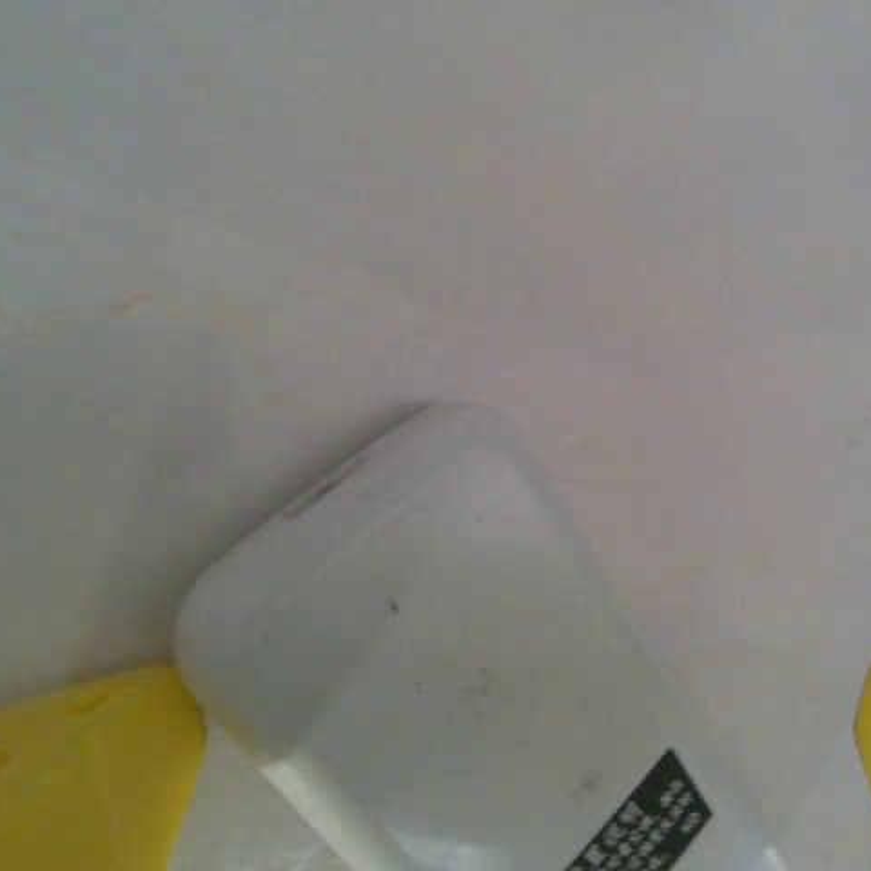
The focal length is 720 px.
<question>Should the arm shift up or down, in the image from its camera, to be aimed at the black label?</question>
<answer>Down.</answer>
